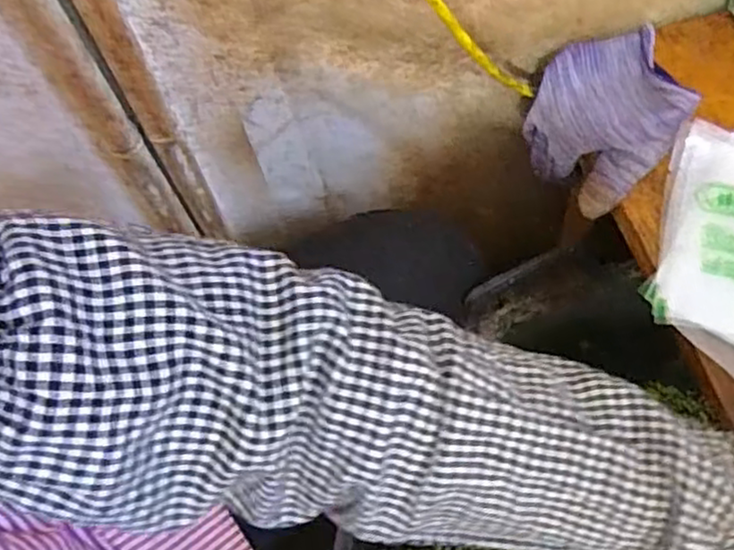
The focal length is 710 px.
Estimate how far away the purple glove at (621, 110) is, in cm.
50.5
